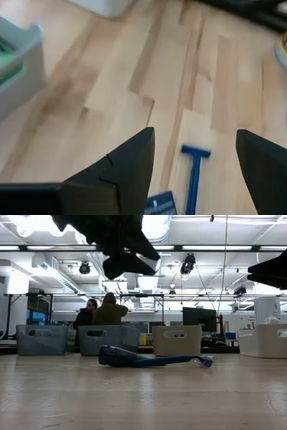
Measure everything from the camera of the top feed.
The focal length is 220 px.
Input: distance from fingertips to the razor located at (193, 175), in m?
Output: 0.186
